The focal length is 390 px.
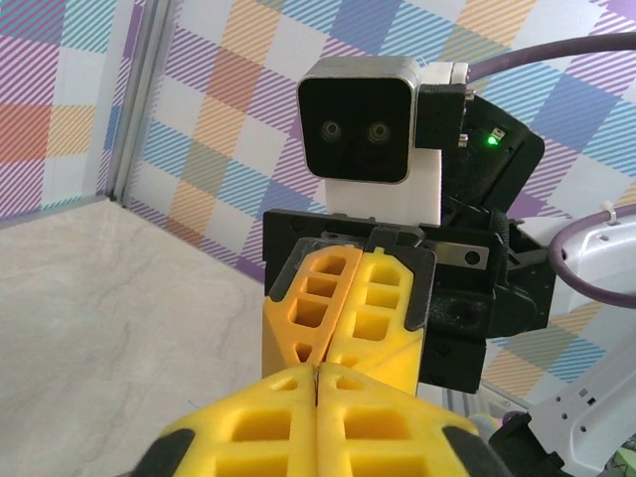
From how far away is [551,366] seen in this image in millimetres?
706

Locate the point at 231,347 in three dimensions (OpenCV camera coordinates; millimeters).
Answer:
(-113, 150, 543)

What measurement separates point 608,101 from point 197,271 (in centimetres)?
69.0

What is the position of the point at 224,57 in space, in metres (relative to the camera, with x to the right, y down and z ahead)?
(-0.158, -0.326, 0.693)

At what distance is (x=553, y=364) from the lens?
0.704 m

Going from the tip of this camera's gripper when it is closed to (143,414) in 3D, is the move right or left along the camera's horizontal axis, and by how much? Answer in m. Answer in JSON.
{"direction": "left", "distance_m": 0.177}

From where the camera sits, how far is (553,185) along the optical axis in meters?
0.620

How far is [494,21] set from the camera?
1.884 ft

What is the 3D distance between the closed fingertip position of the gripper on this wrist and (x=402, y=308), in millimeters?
40

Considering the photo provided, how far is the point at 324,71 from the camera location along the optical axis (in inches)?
5.45

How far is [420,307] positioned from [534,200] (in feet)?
2.021

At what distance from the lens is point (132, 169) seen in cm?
79.5

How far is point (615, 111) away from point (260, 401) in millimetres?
711

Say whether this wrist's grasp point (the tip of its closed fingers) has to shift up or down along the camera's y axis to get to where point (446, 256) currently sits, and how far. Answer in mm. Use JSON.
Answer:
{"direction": "up", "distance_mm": 28}

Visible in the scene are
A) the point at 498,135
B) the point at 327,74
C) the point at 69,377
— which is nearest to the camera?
the point at 327,74

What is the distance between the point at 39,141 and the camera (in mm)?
601

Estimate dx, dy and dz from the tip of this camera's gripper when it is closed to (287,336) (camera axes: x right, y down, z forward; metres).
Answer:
(-0.008, -0.007, 0.019)

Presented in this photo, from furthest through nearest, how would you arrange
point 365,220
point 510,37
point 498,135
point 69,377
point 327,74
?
point 510,37
point 69,377
point 498,135
point 365,220
point 327,74

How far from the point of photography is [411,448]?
2.28 inches

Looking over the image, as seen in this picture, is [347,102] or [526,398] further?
[526,398]

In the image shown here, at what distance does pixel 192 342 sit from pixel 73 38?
18.94 inches

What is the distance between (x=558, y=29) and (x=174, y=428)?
2.317 feet

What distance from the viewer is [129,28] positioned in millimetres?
662

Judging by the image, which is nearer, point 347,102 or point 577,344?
point 347,102

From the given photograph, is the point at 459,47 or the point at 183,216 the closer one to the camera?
the point at 459,47

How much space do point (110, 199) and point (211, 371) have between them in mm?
493

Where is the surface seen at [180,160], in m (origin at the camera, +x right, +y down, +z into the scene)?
(-0.263, -0.158, 0.775)
